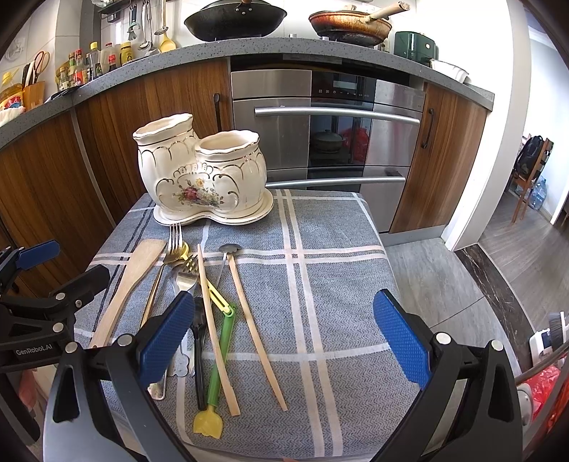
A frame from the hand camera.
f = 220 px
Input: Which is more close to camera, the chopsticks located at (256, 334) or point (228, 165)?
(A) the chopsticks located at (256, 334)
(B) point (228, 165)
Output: A
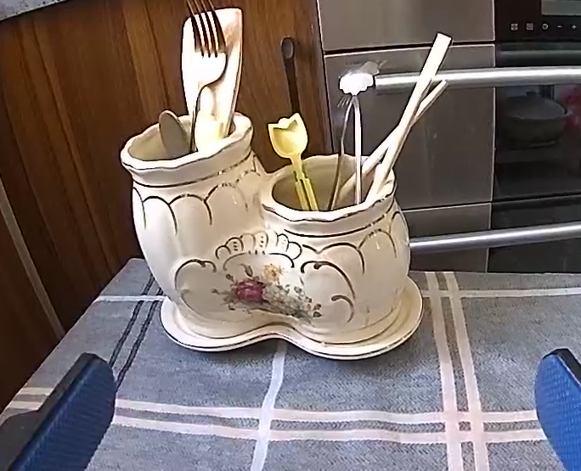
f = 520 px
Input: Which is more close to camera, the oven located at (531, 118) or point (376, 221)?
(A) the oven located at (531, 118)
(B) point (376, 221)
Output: B
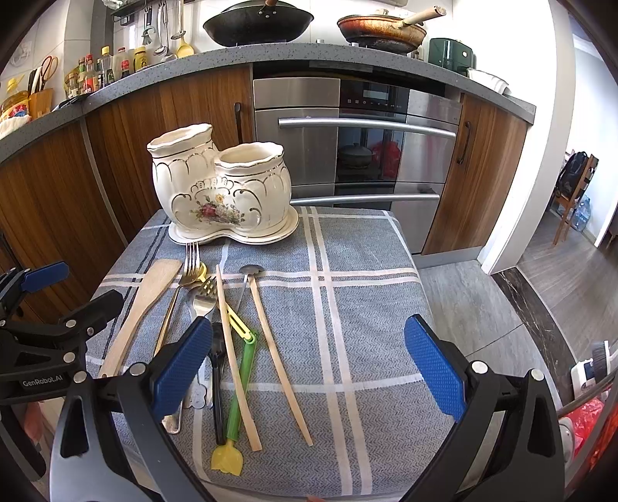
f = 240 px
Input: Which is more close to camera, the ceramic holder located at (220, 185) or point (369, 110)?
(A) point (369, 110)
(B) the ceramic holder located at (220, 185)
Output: B
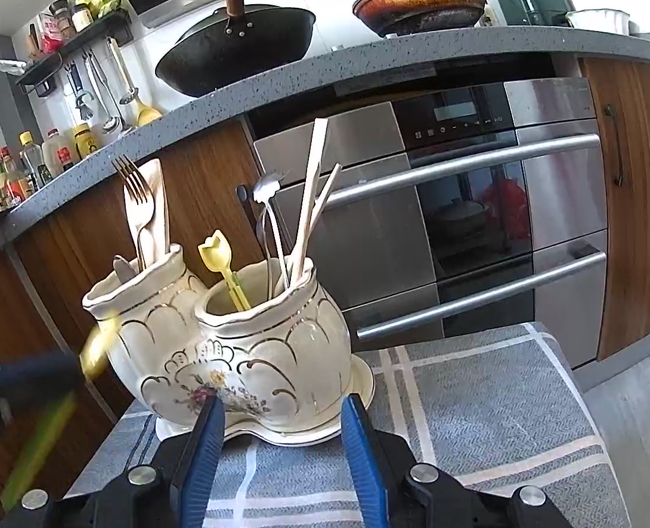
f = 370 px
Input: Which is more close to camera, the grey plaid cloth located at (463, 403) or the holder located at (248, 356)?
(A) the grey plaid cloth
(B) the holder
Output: B
